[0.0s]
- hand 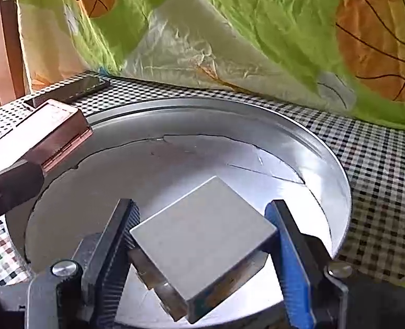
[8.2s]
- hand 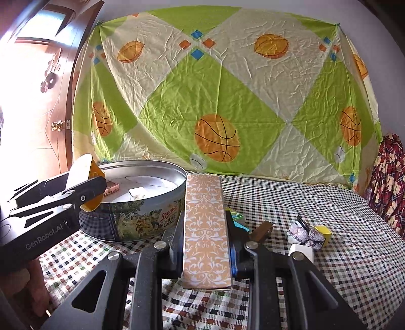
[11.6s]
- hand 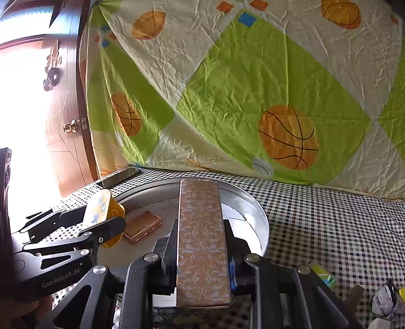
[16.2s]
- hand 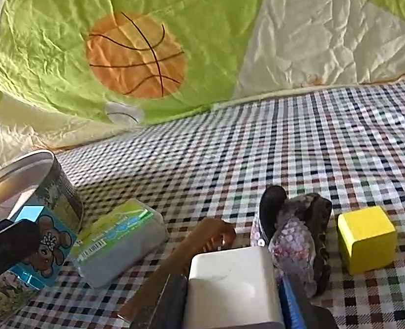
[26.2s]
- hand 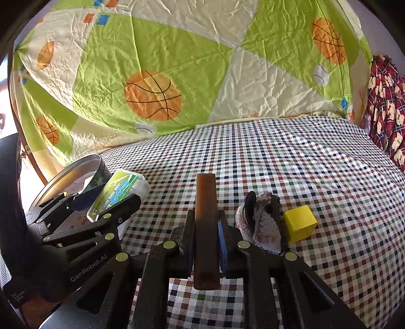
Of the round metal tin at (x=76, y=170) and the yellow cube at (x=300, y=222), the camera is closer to the yellow cube.
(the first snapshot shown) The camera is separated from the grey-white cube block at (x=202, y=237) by one hundred millimetres.
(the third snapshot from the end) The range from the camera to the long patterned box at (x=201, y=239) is eighty-one millimetres.
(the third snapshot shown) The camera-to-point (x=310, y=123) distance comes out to three hundred thirty-nine millimetres.
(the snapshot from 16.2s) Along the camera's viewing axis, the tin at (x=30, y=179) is four hundred six millimetres out.
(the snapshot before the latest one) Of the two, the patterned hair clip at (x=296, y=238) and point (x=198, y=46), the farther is point (x=198, y=46).
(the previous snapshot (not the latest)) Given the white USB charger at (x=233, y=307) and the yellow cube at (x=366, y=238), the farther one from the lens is the yellow cube.
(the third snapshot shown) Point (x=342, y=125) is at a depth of three hundred one millimetres.
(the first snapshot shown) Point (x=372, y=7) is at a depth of three hundred thirty millimetres.
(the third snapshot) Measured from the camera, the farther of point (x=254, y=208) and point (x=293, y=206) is point (x=293, y=206).
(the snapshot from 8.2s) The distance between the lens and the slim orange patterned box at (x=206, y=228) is eighty-four millimetres.
